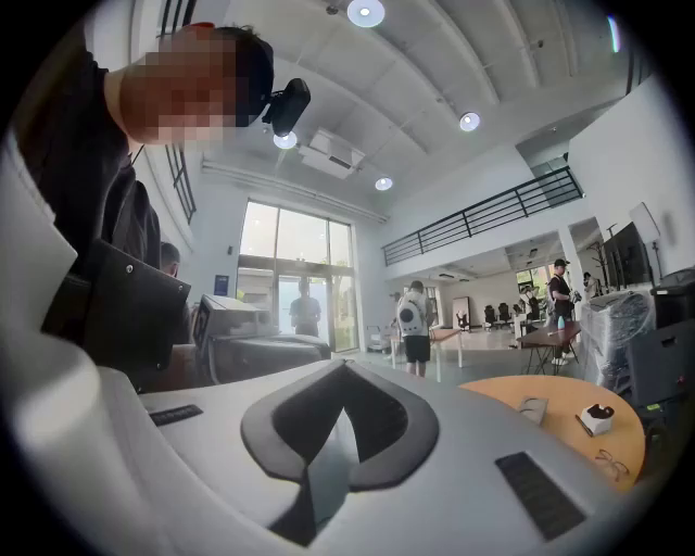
For point <395, 390> and point <270, 159>, whose distance to the camera is larger?
My answer is point <270, 159>.

How far is point <336, 146> located from point <270, 159>? In meters, please.
It comes to 2.15 m.

point <402, 196> further from lens than point <391, 142>
Yep

What is the depth separation between point <336, 146> and point <453, 304>, the farther of the two? In meters, please.
Just about 2.54 m.

Work out how far point <386, 138> is from the camera's viewpoint. In meters, please.
About 3.91 m from the camera.

Give the 3D distance separating point <453, 304> and point <402, 196>. In meters, please.
Somewhere around 4.99 m.

